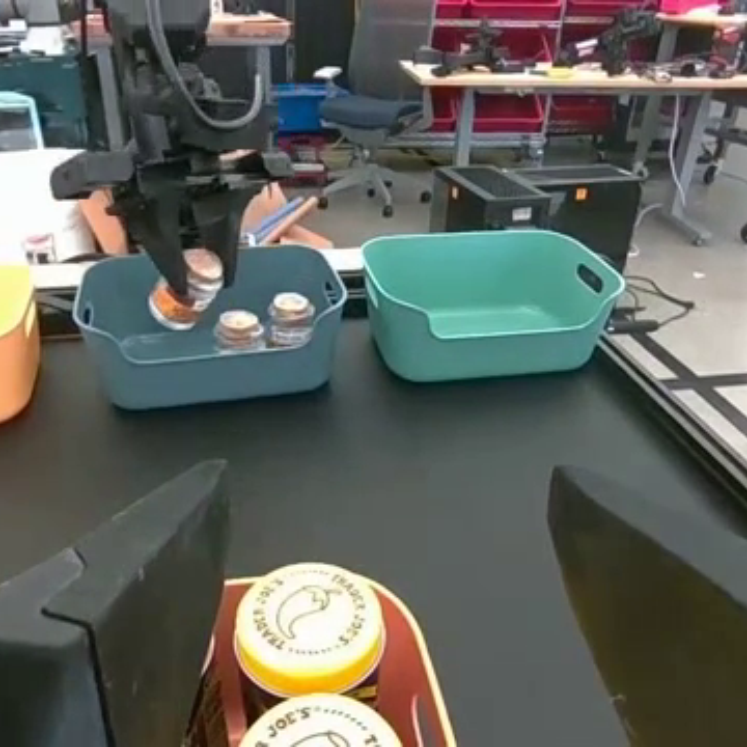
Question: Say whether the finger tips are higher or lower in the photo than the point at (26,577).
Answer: higher

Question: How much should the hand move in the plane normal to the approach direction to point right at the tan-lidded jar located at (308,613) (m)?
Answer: left by 0.018 / down by 0.096

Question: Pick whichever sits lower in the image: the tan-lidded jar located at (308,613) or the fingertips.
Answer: the tan-lidded jar located at (308,613)

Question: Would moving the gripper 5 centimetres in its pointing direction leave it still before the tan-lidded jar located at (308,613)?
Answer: yes

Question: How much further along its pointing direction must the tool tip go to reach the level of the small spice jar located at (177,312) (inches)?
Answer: 16.0

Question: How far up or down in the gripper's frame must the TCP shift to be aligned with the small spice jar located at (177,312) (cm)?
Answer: down by 8.0

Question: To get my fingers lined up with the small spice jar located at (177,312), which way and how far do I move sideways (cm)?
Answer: left by 12.9

